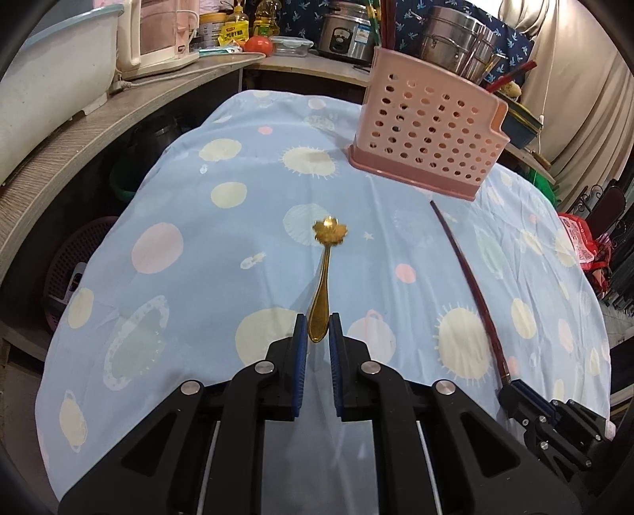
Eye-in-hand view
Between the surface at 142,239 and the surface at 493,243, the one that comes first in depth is the surface at 142,239.
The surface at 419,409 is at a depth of 6.1 cm.
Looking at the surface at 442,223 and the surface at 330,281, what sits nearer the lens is the surface at 330,281.
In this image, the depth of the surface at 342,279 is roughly 17.7 cm.
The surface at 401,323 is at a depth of 16.3 cm.
